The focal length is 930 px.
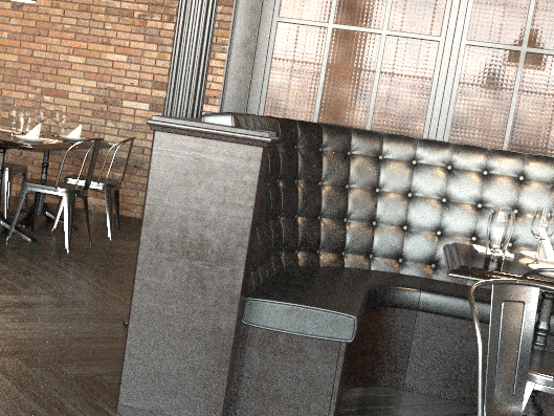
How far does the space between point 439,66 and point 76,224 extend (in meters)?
3.95

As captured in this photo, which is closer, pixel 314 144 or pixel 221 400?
pixel 221 400

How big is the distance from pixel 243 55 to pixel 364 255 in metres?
1.48

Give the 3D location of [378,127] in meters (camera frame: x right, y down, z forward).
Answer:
(0.58, -0.46, 5.47)

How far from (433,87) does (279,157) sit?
134 centimetres

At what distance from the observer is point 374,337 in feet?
14.6

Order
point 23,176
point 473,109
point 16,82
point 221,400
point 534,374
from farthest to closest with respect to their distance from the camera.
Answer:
1. point 16,82
2. point 23,176
3. point 473,109
4. point 221,400
5. point 534,374

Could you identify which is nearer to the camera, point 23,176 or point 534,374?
point 534,374

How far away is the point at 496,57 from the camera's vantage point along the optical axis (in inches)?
210

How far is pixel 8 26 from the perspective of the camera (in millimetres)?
9229

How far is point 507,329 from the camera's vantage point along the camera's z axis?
2736mm

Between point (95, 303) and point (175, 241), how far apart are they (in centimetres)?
189

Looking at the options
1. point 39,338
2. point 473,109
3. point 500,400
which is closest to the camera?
point 500,400

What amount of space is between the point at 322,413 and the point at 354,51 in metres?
2.49

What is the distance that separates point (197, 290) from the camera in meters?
3.56

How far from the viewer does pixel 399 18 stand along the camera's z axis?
17.7ft

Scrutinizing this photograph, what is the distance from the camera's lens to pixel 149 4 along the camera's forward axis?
901cm

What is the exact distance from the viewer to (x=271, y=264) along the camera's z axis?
430 cm

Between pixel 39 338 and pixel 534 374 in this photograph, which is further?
pixel 39 338

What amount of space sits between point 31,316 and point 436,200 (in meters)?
2.20

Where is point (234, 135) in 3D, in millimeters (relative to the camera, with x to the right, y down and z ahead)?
(-161, -268, 3461)

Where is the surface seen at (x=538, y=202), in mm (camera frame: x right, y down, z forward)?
(1329, -24, 4881)

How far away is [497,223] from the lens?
154 inches
